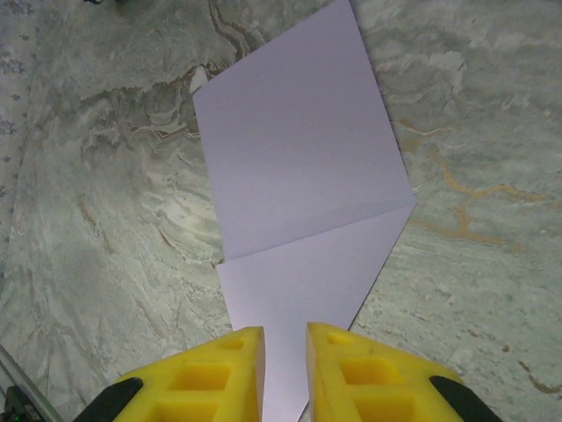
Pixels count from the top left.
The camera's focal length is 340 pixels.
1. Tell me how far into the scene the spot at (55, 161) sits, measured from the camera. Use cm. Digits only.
44.4
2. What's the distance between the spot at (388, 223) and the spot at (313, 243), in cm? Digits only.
3.7
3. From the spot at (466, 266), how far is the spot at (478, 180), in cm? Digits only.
2.9
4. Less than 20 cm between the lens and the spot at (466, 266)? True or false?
true
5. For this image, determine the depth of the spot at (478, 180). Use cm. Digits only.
11.4
